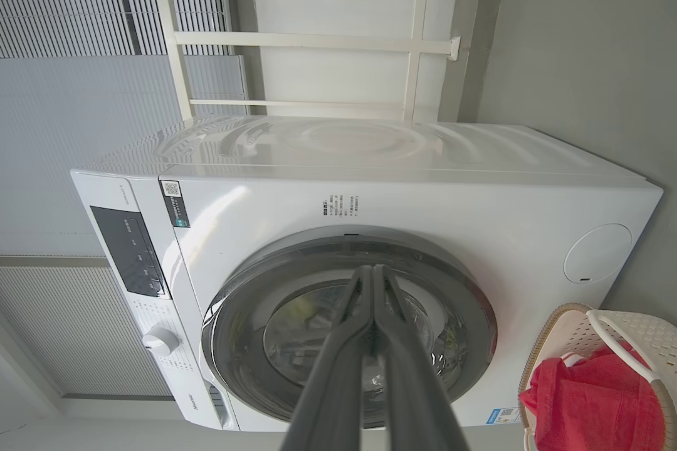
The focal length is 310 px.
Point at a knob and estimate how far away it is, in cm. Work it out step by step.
Location: (159, 340)
Edges: (149, 330), (171, 352)
Span in the image = sqrt((171 - 149)^2 + (352 - 330)^2) = 31 px
True span ≈ 5.2 cm
Distance from the camera = focal length * true span / span in the image = 310 * 5.2 / 31 = 52.0 cm
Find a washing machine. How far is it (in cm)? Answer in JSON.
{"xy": [246, 205], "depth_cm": 37.9}
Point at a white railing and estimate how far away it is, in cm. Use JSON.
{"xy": [412, 46], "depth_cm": 92.7}
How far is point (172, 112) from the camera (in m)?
1.00
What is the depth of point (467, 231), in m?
0.40
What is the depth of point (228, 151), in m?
0.45
